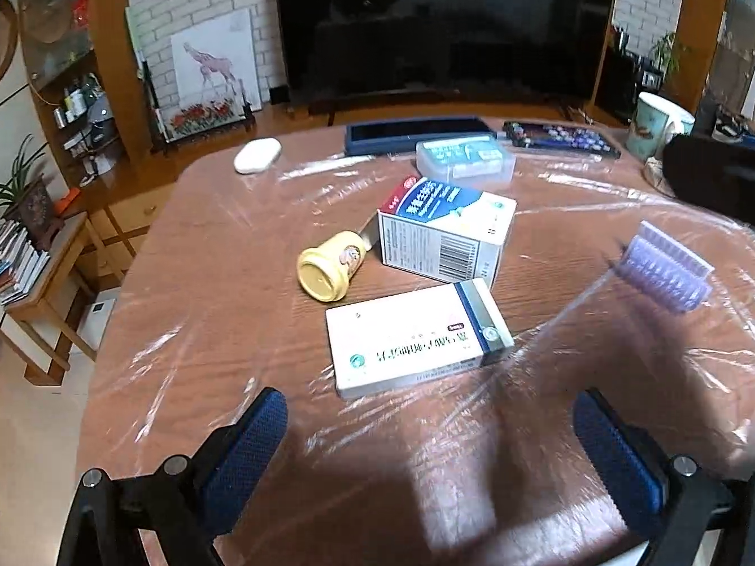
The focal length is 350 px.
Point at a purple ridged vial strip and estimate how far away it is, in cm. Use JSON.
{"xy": [663, 269], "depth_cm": 20.2}
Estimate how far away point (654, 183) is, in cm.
32.0
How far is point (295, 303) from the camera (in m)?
0.205
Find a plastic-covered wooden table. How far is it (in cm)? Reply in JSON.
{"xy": [217, 292], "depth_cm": 21.0}
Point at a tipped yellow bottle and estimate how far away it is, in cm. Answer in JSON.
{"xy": [331, 266], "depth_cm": 18.7}
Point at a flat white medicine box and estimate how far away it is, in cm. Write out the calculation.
Pixel: (415, 337)
Endpoints: (331, 355), (503, 319)
Size in pixels = √((503 − 331)² + (355 − 319)²) = 176 px
True size ≈ 9.1 cm
Distance = focal length × true size ÷ size in pixels = 350 × 9.1 ÷ 176 = 18.1 cm
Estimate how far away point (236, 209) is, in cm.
26.8
